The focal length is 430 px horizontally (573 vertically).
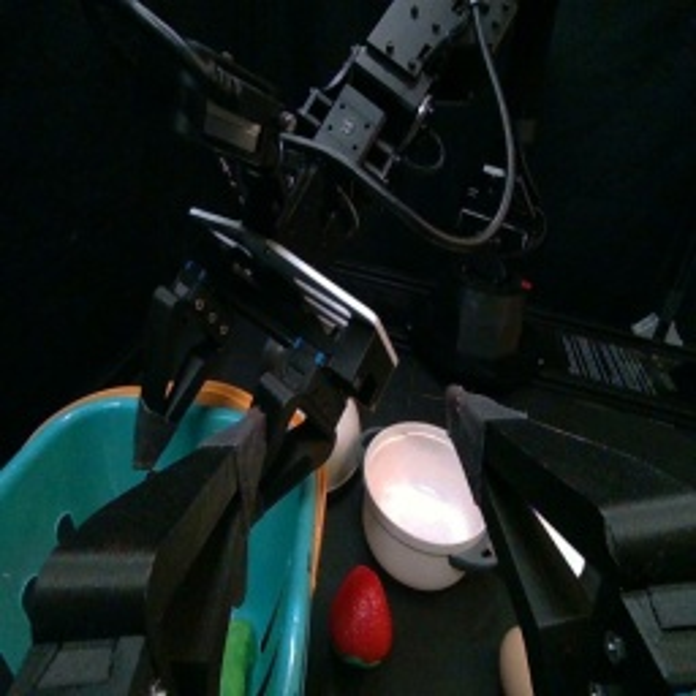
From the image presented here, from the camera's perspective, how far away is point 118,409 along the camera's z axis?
28.2 centimetres

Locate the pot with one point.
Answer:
(428, 501)

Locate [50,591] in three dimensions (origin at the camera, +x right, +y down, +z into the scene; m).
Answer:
(-0.049, 0.030, 0.069)

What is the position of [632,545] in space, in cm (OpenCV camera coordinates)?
(4.8, 2.5, 7.1)

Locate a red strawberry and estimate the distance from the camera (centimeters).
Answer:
(362, 621), 29.1 centimeters

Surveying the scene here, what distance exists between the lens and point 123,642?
6.9 centimetres

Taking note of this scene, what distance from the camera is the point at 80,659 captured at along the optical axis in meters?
0.07

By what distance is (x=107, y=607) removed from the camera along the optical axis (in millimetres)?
68

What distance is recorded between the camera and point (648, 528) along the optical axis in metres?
0.07

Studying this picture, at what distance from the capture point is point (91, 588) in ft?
0.23

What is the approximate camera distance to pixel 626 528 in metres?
0.07

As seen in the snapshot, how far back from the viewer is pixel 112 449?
0.938ft
